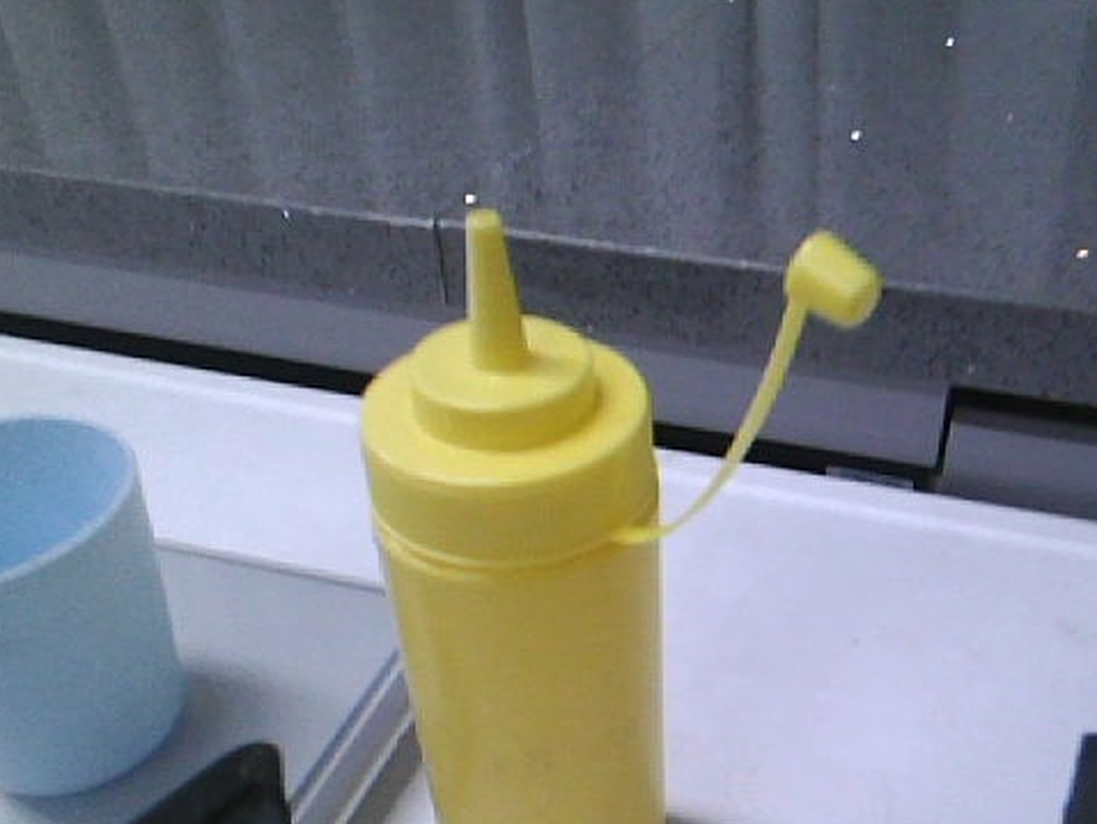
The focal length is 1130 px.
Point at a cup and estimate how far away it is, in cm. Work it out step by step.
Position in the image: (65, 666)
Edges: (66, 421), (66, 793)
Span in pixels = 793 - 421 = 372 px
Physical span ~ 10.2 cm
Depth = focal length * physical span / span in pixels = 1130 * 10.2 / 372 = 31.0 cm
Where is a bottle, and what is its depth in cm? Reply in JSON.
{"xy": [508, 432], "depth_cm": 21.8}
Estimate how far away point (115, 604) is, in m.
0.29
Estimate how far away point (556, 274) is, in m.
0.48
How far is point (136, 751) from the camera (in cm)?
32.1
